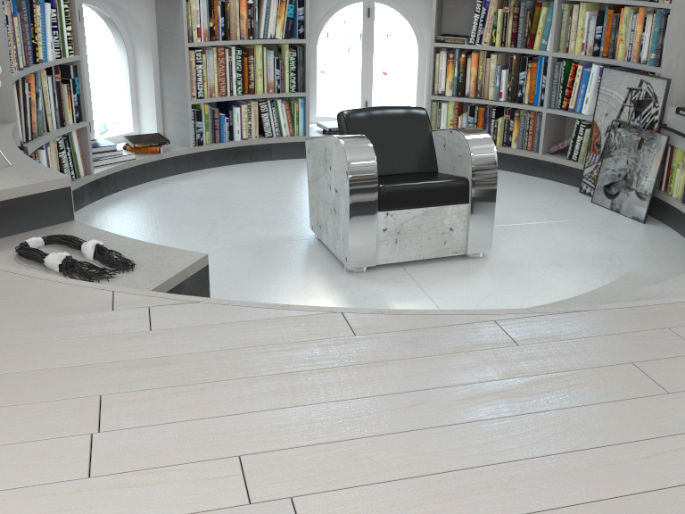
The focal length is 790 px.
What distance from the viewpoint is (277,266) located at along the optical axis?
160 inches

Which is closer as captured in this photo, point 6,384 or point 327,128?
point 6,384

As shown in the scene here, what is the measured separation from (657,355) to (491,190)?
2408mm

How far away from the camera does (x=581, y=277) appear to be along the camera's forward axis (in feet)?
13.0

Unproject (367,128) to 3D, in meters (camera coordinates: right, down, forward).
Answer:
(0.14, -0.70, 4.29)

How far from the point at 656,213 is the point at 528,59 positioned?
151 cm

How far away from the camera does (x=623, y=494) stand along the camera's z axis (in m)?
1.28

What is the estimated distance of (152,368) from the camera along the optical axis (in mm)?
1649

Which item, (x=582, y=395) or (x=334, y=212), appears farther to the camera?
(x=334, y=212)

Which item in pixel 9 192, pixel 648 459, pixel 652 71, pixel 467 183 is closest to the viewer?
pixel 648 459

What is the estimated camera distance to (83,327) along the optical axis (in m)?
1.82

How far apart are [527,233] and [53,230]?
8.87 ft

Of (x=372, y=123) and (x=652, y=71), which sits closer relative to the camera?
(x=372, y=123)

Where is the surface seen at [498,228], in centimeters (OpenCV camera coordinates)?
(92, -17, 466)

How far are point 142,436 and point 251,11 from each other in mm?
4736

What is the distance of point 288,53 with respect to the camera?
5.90m

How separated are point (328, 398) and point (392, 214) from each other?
2.44 metres

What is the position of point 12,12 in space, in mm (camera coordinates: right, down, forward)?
(-1646, -1221, 4006)

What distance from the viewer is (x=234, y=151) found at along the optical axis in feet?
19.4

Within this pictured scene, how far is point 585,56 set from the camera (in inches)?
207

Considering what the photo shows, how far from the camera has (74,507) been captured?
4.08 feet

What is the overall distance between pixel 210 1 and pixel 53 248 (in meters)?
3.21

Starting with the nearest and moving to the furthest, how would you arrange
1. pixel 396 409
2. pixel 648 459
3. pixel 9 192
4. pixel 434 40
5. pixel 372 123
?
pixel 648 459
pixel 396 409
pixel 9 192
pixel 372 123
pixel 434 40
